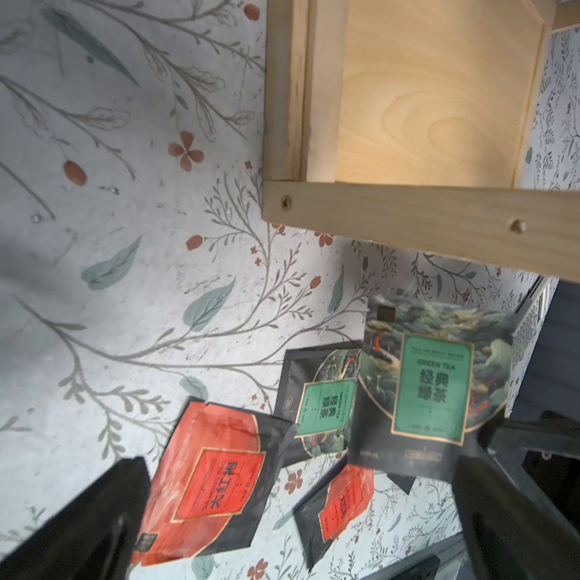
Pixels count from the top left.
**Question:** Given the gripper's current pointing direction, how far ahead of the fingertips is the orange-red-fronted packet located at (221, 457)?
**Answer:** about 6.1 centimeters

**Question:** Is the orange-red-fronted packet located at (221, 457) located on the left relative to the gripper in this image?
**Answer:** yes

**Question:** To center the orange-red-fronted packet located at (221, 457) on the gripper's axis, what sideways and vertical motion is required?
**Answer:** left by 4.2 centimeters, down by 7.3 centimeters

